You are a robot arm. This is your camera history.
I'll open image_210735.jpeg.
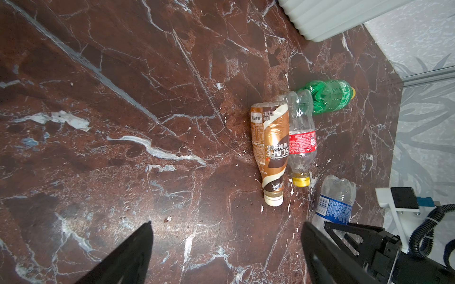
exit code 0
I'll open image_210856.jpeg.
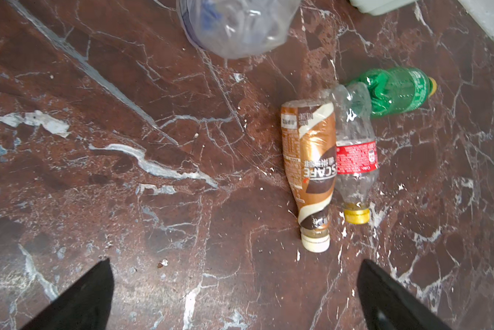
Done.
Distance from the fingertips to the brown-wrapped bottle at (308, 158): 186 millimetres.
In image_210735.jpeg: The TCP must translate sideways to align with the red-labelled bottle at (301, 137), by 126 millimetres to the right.
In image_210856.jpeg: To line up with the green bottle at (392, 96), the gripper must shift right.
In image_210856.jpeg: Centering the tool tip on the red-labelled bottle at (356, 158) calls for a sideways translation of 141 millimetres to the right.
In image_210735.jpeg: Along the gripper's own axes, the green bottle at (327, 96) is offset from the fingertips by 186 millimetres to the right, 27 millimetres up and 228 millimetres forward.
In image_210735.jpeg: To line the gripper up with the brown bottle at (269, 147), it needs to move 66 millimetres to the right.
